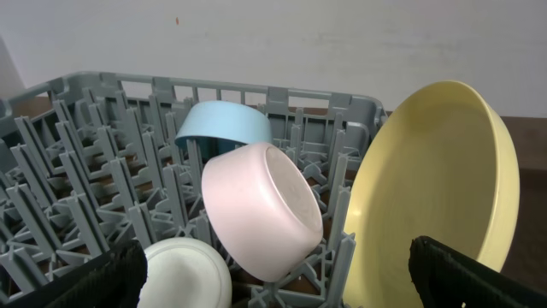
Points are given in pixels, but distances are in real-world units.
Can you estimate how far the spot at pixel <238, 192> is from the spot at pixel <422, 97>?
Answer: My estimate is 15.5 cm.
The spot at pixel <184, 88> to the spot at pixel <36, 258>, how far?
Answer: Somewhere around 30.3 cm.
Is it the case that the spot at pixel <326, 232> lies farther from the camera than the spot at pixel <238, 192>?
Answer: yes
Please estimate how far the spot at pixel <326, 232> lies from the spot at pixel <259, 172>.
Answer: About 14.8 cm, straight-line.
